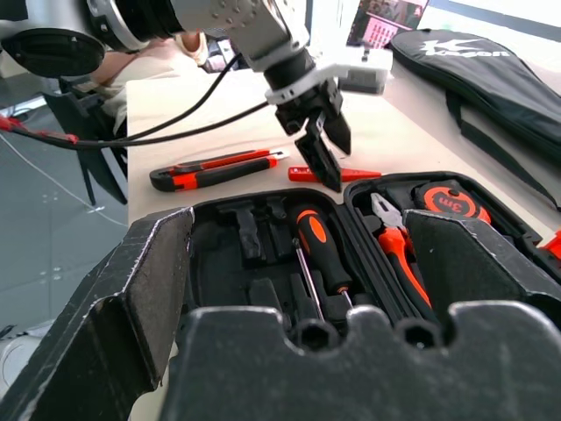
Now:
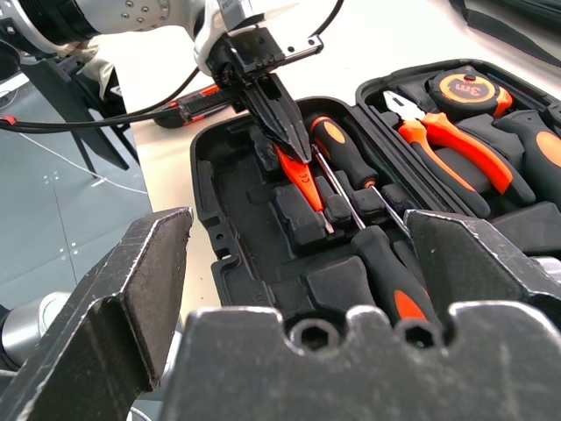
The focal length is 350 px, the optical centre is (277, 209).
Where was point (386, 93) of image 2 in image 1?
[373, 195]
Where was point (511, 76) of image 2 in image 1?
[492, 198]
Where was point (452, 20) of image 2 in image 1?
[447, 127]
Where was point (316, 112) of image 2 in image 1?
[305, 203]
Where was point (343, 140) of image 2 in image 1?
[324, 239]
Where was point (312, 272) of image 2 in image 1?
hidden
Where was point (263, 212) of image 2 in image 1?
[235, 301]
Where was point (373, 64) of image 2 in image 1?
[368, 159]
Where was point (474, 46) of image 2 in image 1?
[465, 156]
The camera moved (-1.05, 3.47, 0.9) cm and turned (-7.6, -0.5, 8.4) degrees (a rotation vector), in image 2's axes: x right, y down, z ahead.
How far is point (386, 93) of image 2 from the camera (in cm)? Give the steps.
Same point in image 1: (373, 195)
Lens distortion: small
Corrected for the turn = (373, 195) rotated by (7.6, 0.5, -8.4) degrees = (371, 134)
Disparity in y = 134 - 93 = 41 px
Pixels from centre = 134 - 209 = -75 px
Depth = (focal length * move down - pixels from centre * move ahead) / disparity = (350 * 3.47 - (-75) * 0.9) / 41 = (1214.5 - (-67.5)) / 41 = 1282 / 41 = 31.3 cm
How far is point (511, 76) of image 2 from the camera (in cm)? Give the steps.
Same point in image 1: (492, 198)
Lens distortion: small
Corrected for the turn = (492, 198) rotated by (7.6, 0.5, -8.4) degrees = (493, 118)
Disparity in y = 118 - 76 = 42 px
Pixels from centre = 118 - 209 = -91 px
Depth = (focal length * move down - pixels from centre * move ahead) / disparity = (350 * 3.47 - (-91) * 0.9) / 42 = (1214.5 - (-81.9)) / 42 = 1296.4 / 42 = 30.9 cm
